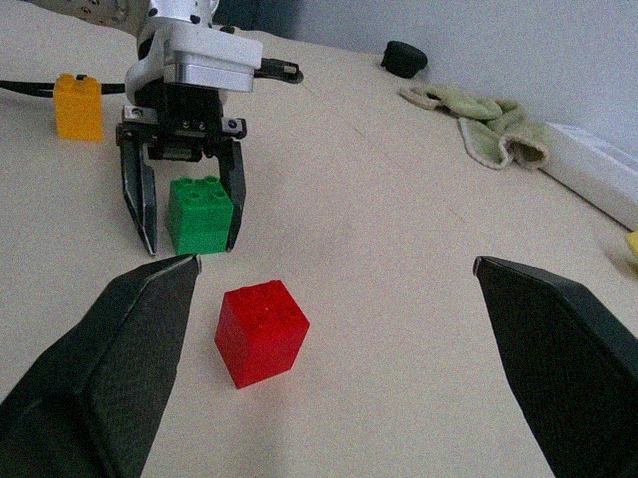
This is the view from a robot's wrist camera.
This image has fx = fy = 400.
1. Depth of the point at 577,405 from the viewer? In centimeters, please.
Estimated at 6.3cm.
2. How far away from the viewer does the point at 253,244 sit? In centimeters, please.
It's about 27.1cm away.
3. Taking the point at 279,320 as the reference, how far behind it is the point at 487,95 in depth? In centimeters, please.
Around 62.9cm deeper.
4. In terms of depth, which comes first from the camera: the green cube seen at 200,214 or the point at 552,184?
The green cube seen at 200,214 sits closer.
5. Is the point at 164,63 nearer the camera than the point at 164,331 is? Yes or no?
No.
